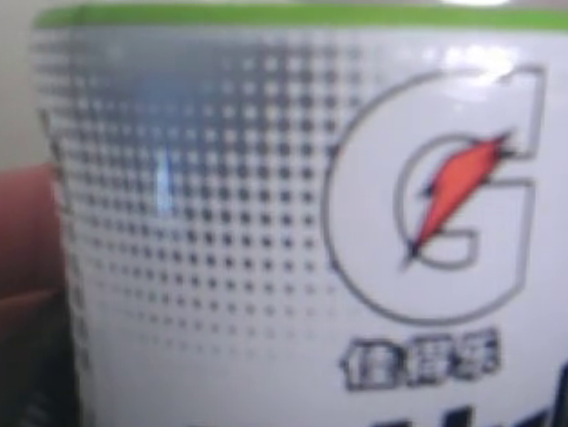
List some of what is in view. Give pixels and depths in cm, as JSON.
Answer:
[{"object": "bottle", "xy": [339, 187], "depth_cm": 7.1}]

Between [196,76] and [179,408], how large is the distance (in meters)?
0.029

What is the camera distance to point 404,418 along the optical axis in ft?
0.257

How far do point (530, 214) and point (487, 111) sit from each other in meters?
0.011

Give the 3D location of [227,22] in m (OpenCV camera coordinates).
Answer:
(-0.004, -0.015, 0.068)

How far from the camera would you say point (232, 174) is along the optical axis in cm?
7.2

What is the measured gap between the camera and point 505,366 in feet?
0.267

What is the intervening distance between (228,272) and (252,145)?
0.037ft

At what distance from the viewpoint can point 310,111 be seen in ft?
0.227

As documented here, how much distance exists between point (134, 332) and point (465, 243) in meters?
0.030

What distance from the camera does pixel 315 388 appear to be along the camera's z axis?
7.7 cm

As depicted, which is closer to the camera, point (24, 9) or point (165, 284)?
point (165, 284)

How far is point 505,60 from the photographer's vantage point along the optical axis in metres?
0.071

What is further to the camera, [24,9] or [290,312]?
[24,9]

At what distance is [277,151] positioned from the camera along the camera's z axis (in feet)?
0.232

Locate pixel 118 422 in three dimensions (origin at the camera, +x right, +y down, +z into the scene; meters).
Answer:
(-0.015, 0.019, 0.087)

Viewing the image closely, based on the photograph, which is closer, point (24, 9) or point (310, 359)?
point (310, 359)

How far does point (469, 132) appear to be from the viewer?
7.2 centimetres
